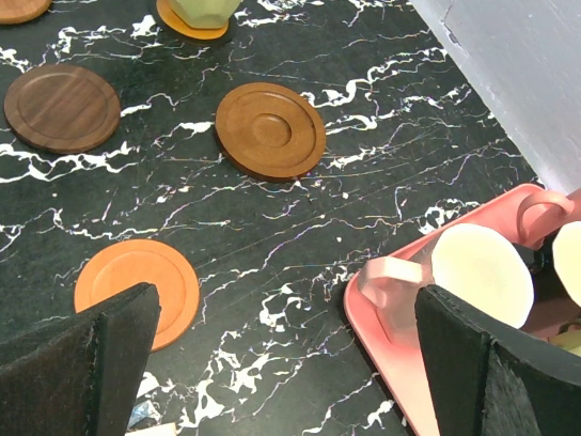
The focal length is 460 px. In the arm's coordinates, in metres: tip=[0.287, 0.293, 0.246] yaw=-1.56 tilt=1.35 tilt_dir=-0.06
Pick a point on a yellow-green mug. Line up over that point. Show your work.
Yellow-green mug: at (205, 10)
Spot straight below the gripper: (204, 395)
Error right in the image ≈ -0.035 m
Error up in the image ≈ 0.342 m
Image right, in the arm's axes = (cos(yaw), sin(yaw)) = (cos(-1.56), sin(-1.56)) = (0.011, -1.000)
Image up, in the arm's axes = (-sin(yaw), cos(yaw)) = (1.000, 0.011)
Move = error right × image right + error up × image up = -0.035 × (0.011, -1.000) + 0.342 × (1.000, 0.011) = (0.342, 0.039) m
New position = tip + move = (0.287, 0.293) + (0.342, 0.039) = (0.629, 0.332) m
Distance to move = √(0.342² + 0.039²) = 0.344 m
Lined up before the move (within 0.02 m)? 0.344 ≥ 0.02, so no
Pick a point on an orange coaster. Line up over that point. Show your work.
Orange coaster: at (136, 261)
Spot straight below the gripper: (204, 395)
Error right in the image ≈ -0.062 m
Error up in the image ≈ 0.097 m
Image right, in the arm's axes = (cos(yaw), sin(yaw)) = (cos(-1.56), sin(-1.56)) = (0.011, -1.000)
Image up, in the arm's axes = (-sin(yaw), cos(yaw)) = (1.000, 0.011)
Move = error right × image right + error up × image up = -0.062 × (0.011, -1.000) + 0.097 × (1.000, 0.011) = (0.096, 0.063) m
New position = tip + move = (0.287, 0.293) + (0.096, 0.063) = (0.383, 0.356) m
Distance to move = √(0.096² + 0.063²) = 0.115 m
Lined up before the move (within 0.02 m)? 0.115 ≥ 0.02, so no
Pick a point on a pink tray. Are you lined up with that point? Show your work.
Pink tray: at (396, 359)
Spot straight below the gripper: (204, 395)
Error right in the image ≈ 0.160 m
Error up in the image ≈ 0.033 m
Image right, in the arm's axes = (cos(yaw), sin(yaw)) = (cos(-1.56), sin(-1.56)) = (0.011, -1.000)
Image up, in the arm's axes = (-sin(yaw), cos(yaw)) = (1.000, 0.011)
Move = error right × image right + error up × image up = 0.160 × (0.011, -1.000) + 0.033 × (1.000, 0.011) = (0.035, -0.160) m
New position = tip + move = (0.287, 0.293) + (0.035, -0.160) = (0.322, 0.133) m
Distance to move = √(0.035² + (-0.160)²) = 0.164 m
Lined up (within 0.02 m)? 0.164 ≥ 0.02, so no
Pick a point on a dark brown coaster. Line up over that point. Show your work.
Dark brown coaster: at (60, 106)
Spot straight below the gripper: (204, 395)
Error right in the image ≈ -0.143 m
Error up in the image ≈ 0.228 m
Image right, in the arm's axes = (cos(yaw), sin(yaw)) = (cos(-1.56), sin(-1.56)) = (0.011, -1.000)
Image up, in the arm's axes = (-sin(yaw), cos(yaw)) = (1.000, 0.011)
Move = error right × image right + error up × image up = -0.143 × (0.011, -1.000) + 0.228 × (1.000, 0.011) = (0.226, 0.146) m
New position = tip + move = (0.287, 0.293) + (0.226, 0.146) = (0.513, 0.439) m
Distance to move = √(0.226² + 0.146²) = 0.269 m
Lined up before the move (within 0.02 m)? 0.269 ≥ 0.02, so no
